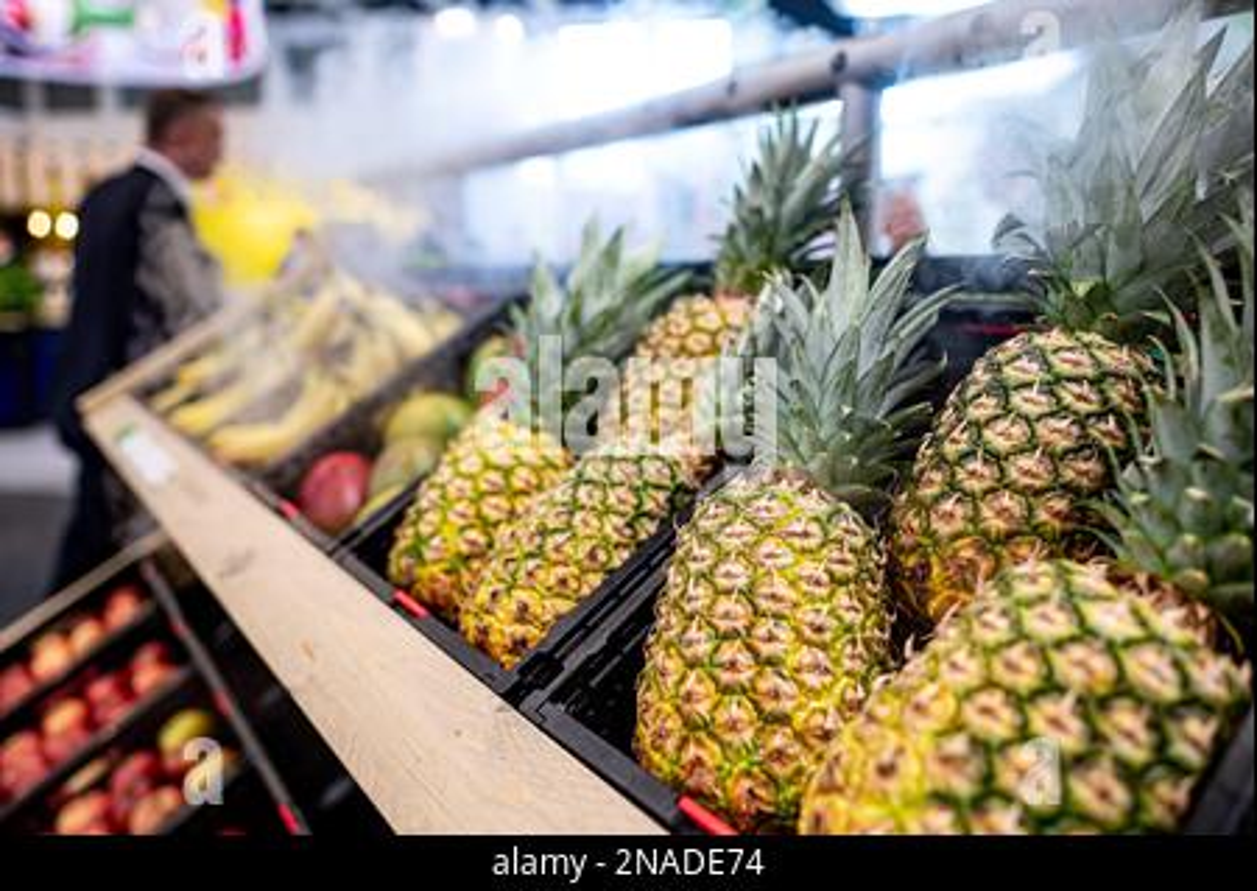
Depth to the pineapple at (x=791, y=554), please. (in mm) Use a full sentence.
The z-distance from the camera to the pineapple at (x=791, y=554) is 729 mm.
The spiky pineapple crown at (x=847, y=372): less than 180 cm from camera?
Yes
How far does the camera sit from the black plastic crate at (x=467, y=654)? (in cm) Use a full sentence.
From where the picture was taken, the black plastic crate at (x=467, y=654) is about 79.9 cm away.
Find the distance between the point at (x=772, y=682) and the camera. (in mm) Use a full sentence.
From the lens, the point at (x=772, y=682) is about 699 mm away.
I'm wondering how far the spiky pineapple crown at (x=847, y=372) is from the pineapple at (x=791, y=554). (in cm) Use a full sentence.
Measured point to point, the pineapple at (x=791, y=554) and the spiky pineapple crown at (x=847, y=372) are 10.8 cm apart.
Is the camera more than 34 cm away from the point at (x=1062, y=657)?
Yes
